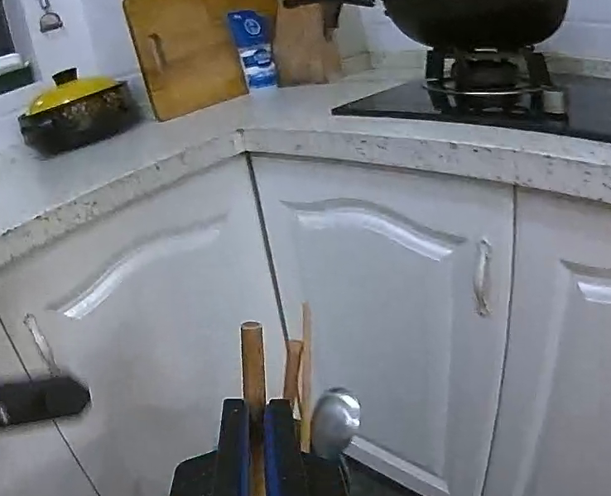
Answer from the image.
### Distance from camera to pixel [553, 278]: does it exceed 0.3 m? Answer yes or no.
Yes

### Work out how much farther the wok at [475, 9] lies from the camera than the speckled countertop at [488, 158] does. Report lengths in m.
~0.120 m

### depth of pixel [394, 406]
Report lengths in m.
~0.863 m

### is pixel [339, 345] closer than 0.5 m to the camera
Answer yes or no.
No

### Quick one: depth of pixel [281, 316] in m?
~0.977 m

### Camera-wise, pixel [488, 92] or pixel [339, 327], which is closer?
Pixel [488, 92]

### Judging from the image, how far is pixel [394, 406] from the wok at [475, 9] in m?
~0.660 m

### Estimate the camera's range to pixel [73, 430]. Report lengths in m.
~0.681 m

